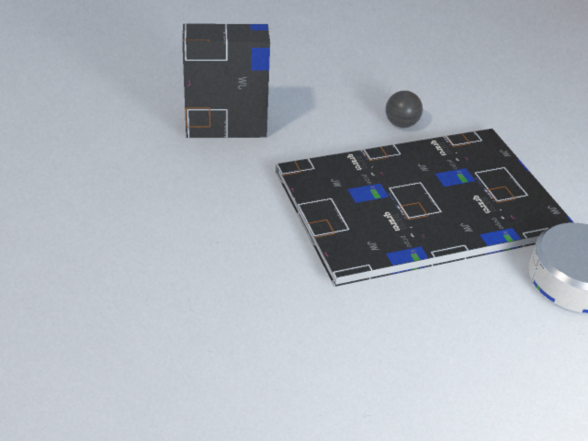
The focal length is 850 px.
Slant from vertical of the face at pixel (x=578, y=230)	90 degrees
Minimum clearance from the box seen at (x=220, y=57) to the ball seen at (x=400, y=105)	127 mm
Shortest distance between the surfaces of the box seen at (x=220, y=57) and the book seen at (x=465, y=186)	58 mm
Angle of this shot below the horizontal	41 degrees
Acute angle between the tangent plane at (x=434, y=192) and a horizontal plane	0 degrees
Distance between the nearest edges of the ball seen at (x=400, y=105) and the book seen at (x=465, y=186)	26 mm
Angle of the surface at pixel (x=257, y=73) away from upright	0 degrees
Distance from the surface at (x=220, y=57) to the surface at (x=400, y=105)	196 mm
